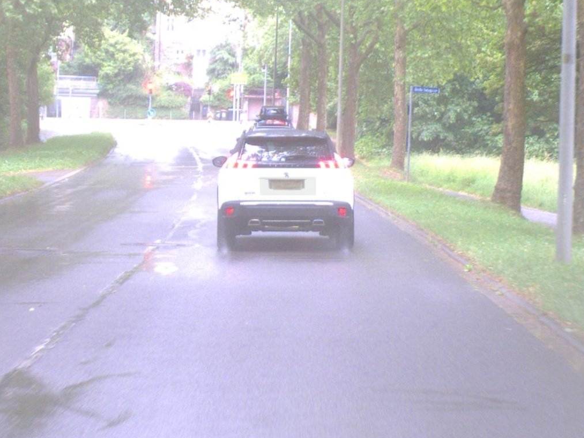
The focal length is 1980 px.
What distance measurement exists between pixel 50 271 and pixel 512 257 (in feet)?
15.9

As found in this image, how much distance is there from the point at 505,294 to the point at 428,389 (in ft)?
21.0

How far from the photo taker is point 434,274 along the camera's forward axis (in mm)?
20341

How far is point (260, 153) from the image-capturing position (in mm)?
24458

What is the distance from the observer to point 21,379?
38.3 feet

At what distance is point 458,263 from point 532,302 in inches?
179

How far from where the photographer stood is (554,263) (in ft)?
64.8

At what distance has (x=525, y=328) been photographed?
15.1m

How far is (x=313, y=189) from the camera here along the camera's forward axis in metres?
24.4

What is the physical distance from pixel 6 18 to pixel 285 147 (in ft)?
186

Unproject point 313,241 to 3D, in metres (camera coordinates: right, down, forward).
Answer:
(0.27, 0.27, 24.58)

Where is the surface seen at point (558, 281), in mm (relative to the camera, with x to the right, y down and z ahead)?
(2430, 570, 18038)

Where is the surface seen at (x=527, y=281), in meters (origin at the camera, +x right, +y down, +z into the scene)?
(2.24, 0.59, 18.79)

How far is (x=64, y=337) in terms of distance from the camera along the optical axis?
14.0 metres

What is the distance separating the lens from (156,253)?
24154mm

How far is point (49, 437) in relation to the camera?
9505 millimetres
